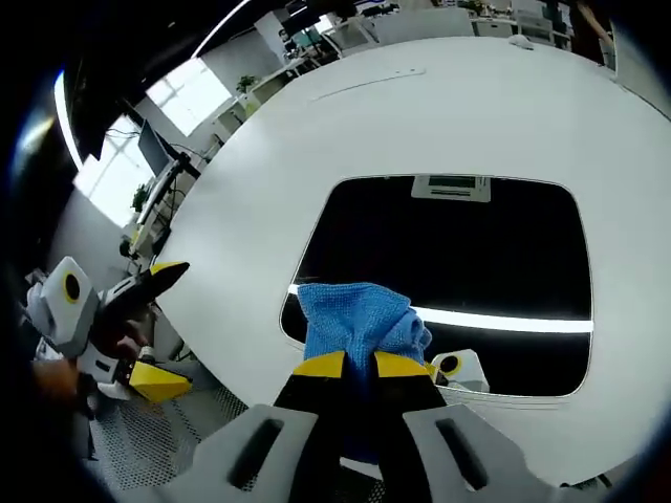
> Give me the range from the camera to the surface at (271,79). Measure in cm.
Approx. 261.6 centimeters
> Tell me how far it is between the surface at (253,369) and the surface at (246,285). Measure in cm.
Approx. 8.9 centimeters
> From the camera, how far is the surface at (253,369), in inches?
Approx. 6.4 inches
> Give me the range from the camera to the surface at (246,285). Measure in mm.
Approx. 213 millimeters
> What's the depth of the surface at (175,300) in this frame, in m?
Approx. 0.287 meters
